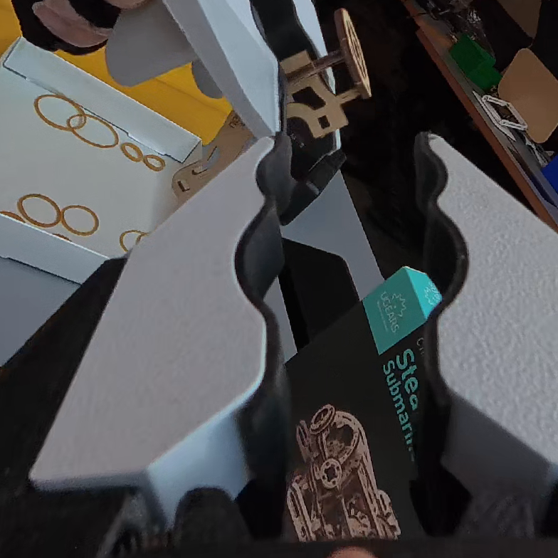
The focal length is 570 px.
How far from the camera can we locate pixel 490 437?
2.69 inches

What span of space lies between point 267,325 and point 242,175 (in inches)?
1.57

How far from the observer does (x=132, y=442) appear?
0.07 m

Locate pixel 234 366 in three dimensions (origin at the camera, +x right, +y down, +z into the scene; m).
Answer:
(-0.005, 0.011, 0.079)

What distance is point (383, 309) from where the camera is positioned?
357mm

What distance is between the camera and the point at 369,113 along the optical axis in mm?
3128

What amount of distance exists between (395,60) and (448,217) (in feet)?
11.74

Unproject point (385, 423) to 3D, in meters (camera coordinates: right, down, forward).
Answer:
(0.062, 0.080, 0.337)

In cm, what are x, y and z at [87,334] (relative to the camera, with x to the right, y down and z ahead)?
(-2.6, 0.7, 8.7)

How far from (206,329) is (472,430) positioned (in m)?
0.04

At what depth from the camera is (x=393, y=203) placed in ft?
8.91

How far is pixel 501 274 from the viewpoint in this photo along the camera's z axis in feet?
0.28

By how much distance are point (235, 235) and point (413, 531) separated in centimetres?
25.8

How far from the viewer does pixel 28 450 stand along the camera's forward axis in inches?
2.91

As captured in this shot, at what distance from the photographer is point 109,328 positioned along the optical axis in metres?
0.09

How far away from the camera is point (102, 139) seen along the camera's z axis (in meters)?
0.51
